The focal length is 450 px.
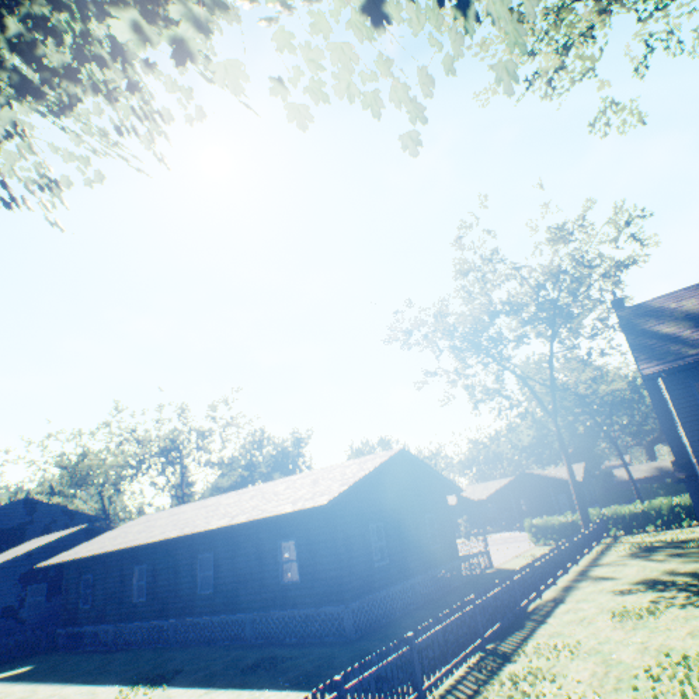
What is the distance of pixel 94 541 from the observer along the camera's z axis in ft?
94.1

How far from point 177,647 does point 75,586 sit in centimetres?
989

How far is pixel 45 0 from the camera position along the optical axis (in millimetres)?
8422

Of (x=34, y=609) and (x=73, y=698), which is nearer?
(x=73, y=698)

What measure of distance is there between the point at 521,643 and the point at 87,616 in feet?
77.6

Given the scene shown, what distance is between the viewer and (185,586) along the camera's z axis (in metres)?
21.2

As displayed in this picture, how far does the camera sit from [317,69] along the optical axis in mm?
7025

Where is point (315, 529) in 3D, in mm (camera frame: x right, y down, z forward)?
(-1248, 6943, 17645)

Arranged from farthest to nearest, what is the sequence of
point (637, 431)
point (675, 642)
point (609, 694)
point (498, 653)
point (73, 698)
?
1. point (637, 431)
2. point (73, 698)
3. point (498, 653)
4. point (675, 642)
5. point (609, 694)

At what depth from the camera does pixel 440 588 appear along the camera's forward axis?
21.6 metres

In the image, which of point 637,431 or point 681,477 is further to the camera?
point 637,431

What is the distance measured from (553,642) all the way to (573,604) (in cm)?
417

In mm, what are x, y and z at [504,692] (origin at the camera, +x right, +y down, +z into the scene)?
(3164, 6909, 9055)

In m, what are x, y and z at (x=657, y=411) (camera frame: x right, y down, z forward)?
(14.56, 2.93, 20.34)

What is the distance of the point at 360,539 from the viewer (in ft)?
58.7

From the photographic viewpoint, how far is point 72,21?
357 inches

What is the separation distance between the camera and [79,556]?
2469 cm

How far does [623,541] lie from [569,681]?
23.6 metres

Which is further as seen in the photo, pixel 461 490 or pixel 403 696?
pixel 461 490

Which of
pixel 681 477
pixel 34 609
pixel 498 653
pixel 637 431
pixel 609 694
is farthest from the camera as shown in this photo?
pixel 637 431

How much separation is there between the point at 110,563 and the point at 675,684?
2587 centimetres

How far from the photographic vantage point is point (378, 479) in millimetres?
20268

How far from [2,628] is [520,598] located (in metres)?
29.2
